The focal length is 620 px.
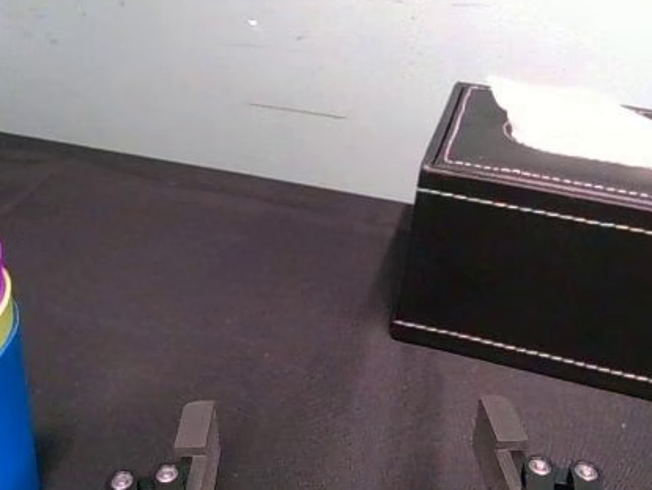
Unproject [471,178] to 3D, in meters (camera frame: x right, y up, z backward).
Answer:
(0.060, 0.027, -0.260)

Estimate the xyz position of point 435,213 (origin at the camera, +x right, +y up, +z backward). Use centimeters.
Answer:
(4.7, 1.3, -27.3)

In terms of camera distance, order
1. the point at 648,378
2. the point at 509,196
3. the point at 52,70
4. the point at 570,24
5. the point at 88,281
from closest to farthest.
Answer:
the point at 509,196, the point at 648,378, the point at 88,281, the point at 570,24, the point at 52,70

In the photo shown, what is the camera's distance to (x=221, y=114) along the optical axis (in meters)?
0.735

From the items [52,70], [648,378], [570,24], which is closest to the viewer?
[648,378]

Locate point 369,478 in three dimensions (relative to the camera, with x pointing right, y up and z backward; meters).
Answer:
(0.017, -0.093, -0.242)

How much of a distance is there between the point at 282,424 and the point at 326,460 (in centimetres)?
2.6

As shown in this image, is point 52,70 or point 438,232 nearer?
point 438,232

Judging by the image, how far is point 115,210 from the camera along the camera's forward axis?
0.406 m

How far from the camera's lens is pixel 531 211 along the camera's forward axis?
0.851ft

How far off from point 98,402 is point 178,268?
10.7 cm

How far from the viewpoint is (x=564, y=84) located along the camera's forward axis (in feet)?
2.035

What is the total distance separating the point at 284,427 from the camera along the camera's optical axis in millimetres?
261

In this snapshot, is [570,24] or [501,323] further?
[570,24]

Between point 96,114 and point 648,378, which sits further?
point 96,114

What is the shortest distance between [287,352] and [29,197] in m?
0.228

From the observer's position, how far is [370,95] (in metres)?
0.674

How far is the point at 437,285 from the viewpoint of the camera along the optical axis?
29.1 centimetres

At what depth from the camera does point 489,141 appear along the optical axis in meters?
0.292

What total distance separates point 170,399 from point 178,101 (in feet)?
1.773

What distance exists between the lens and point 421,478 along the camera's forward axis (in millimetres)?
244

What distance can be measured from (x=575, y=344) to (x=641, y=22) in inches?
16.38

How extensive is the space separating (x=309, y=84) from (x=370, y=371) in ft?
1.504
